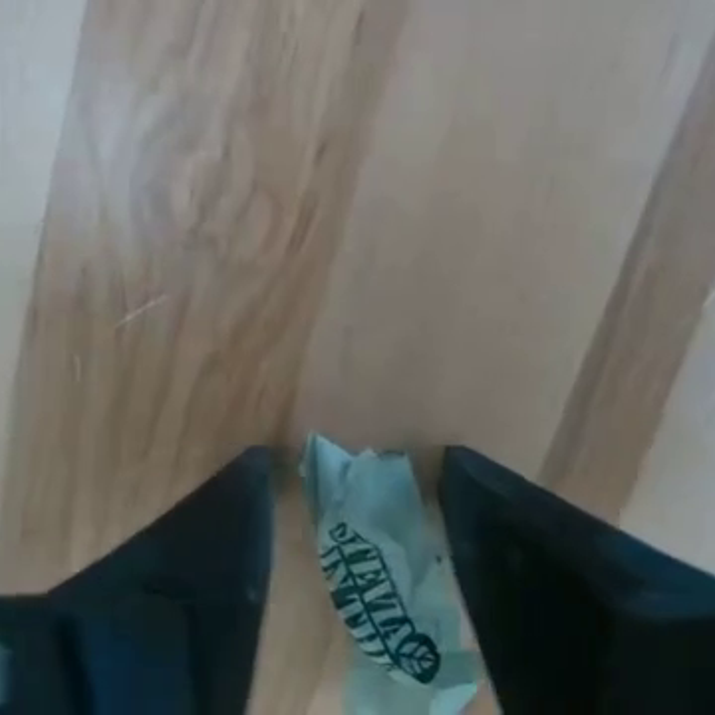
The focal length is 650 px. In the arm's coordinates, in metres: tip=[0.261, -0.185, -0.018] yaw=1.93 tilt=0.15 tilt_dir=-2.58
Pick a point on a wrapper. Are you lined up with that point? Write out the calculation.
Wrapper: at (374, 567)
Spot straight below the gripper: (365, 476)
Offset right in the image ≈ 0.000 m
Offset up in the image ≈ -0.008 m
Image right, in the arm's axes = (cos(yaw), sin(yaw)) = (cos(1.93), sin(1.93)) = (-0.352, 0.936)
Image up, in the arm's axes = (-sin(yaw), cos(yaw)) = (-0.936, -0.352)
Move = offset right × image right + offset up × image up = 0.000 × (-0.352, 0.936) + (-0.008) × (-0.936, -0.352) = (0.007, 0.003) m
Target = tip + move = (0.261, -0.185) + (0.007, 0.003) = (0.268, -0.182) m
Distance to move = √(0.007² + 0.003²) = 0.008 m
Lined up (within 0.02 m)? 0.008 < 0.02, so yes
